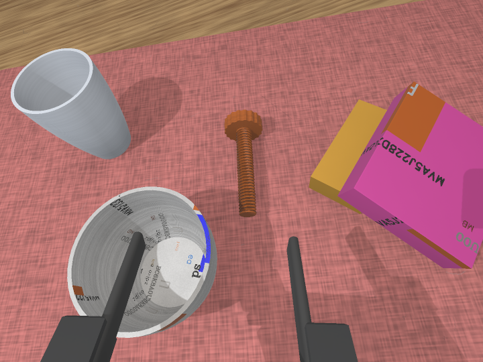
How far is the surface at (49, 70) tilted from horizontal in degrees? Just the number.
88
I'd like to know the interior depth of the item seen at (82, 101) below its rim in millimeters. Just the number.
69
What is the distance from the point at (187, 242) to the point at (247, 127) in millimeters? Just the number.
94
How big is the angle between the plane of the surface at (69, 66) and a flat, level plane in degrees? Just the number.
87
